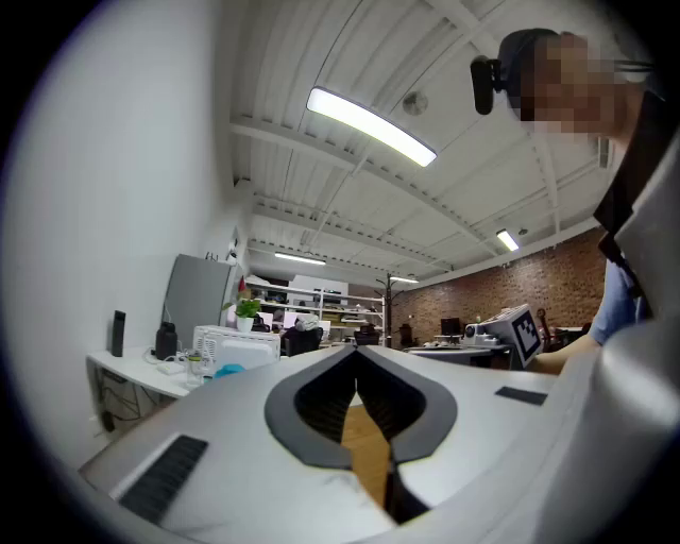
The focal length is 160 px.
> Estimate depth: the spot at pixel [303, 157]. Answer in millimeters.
1611 millimeters from the camera.
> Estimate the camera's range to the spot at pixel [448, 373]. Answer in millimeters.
Estimated at 61 millimeters.
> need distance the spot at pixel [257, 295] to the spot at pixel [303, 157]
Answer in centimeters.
Estimated: 312.9 centimeters.
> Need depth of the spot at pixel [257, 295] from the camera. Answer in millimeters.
I'd say 3410 millimeters.
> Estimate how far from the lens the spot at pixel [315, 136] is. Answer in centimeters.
Roughly 137.5 centimeters.
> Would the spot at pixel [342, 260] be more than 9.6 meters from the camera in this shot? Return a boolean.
false
